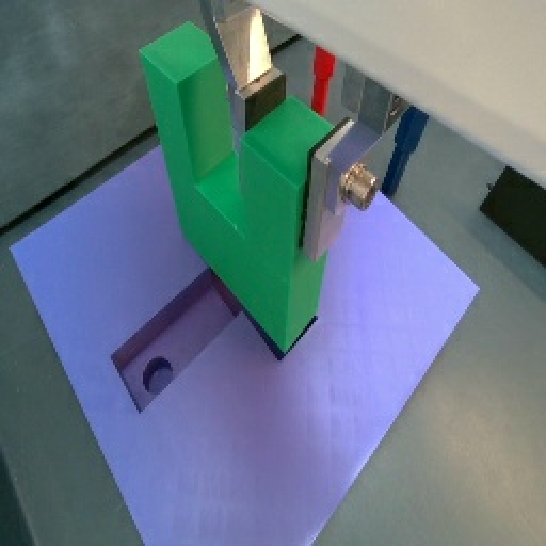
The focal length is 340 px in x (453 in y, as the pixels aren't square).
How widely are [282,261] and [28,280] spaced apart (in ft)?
0.577

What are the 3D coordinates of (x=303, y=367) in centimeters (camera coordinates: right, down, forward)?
(2.2, 4.2, 20.0)

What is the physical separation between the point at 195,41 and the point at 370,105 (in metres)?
0.102

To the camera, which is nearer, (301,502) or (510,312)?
(301,502)

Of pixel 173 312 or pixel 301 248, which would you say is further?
pixel 173 312

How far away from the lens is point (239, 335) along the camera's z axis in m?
0.207

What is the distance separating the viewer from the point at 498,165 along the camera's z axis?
0.358m

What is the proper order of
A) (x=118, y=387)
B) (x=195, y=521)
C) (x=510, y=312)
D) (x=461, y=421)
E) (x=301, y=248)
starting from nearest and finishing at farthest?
(x=301, y=248), (x=195, y=521), (x=118, y=387), (x=461, y=421), (x=510, y=312)

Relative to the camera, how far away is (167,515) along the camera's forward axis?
0.544 ft

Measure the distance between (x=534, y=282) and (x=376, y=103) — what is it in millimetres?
290

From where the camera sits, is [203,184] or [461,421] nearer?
[203,184]

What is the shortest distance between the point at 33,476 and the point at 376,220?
0.889 ft

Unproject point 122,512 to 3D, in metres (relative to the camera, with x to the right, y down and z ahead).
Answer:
(-0.092, 0.114, 0.212)

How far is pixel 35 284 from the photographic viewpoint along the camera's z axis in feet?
0.705

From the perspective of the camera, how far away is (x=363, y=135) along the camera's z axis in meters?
0.108

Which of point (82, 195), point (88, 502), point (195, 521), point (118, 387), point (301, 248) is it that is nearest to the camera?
point (301, 248)

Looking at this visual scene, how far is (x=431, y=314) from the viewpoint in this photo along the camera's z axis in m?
0.218

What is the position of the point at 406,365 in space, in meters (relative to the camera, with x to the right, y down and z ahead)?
(0.085, 0.041, 0.203)

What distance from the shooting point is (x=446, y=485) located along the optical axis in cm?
22.7

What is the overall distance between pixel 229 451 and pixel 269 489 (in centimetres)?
2.6

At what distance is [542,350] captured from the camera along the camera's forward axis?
271mm

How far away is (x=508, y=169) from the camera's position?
0.293 meters

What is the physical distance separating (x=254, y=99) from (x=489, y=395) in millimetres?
246
